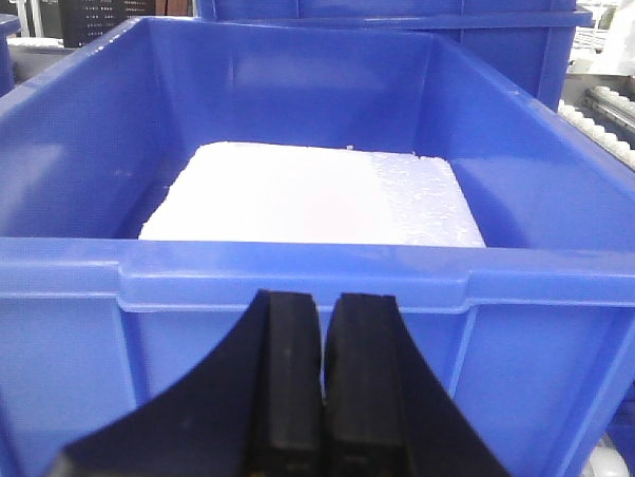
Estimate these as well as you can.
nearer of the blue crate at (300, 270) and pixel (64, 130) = the blue crate at (300, 270)
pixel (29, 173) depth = 30 cm
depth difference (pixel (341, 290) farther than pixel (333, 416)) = 10 cm
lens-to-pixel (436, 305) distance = 19 cm
